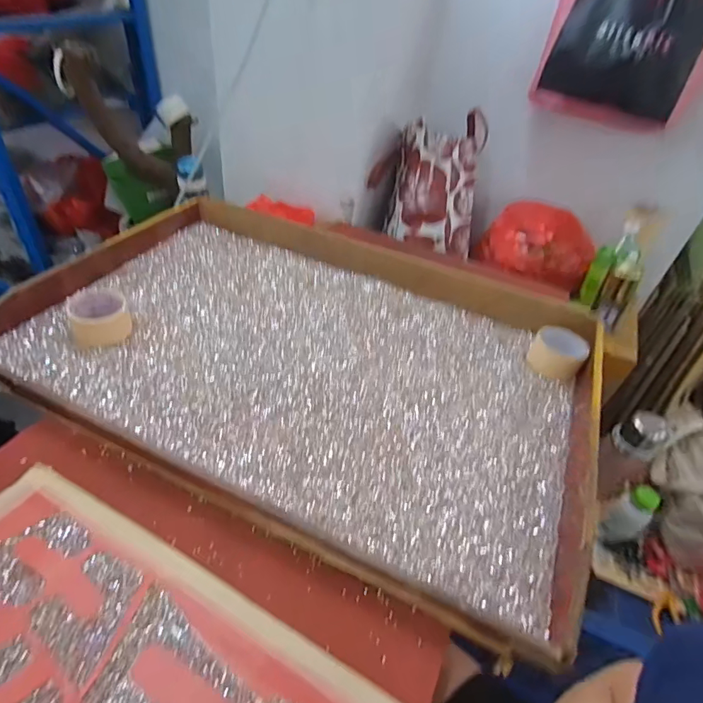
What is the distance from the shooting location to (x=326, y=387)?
70.2 cm

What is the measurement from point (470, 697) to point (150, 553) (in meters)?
0.531

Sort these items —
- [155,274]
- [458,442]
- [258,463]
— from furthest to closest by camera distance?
[155,274]
[458,442]
[258,463]

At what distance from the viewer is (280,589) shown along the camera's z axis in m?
0.473

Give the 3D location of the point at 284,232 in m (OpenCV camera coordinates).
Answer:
(-0.157, -0.267, 1.029)

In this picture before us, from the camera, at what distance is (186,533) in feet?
1.640

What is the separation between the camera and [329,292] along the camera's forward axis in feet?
2.921

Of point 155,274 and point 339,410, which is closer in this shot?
point 339,410

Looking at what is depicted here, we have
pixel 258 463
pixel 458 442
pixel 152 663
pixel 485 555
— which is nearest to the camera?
pixel 152 663

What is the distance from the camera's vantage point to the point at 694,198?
4.009 feet

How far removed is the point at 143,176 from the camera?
1.337 metres

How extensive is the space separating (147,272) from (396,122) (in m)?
0.782

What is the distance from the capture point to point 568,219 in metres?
1.223

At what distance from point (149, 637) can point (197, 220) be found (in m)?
0.886

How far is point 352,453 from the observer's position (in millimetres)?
613

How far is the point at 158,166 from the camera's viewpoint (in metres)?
1.347

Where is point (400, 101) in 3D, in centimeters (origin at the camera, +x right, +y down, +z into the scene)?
(12.2, -64.8, 122.1)

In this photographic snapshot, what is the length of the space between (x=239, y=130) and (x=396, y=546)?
1081mm

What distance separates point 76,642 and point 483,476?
50.2cm

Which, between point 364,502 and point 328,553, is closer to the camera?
point 328,553

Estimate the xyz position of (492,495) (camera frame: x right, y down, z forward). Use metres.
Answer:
(0.181, 0.189, 0.574)

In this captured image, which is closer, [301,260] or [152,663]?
[152,663]

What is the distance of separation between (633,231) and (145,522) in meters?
1.185
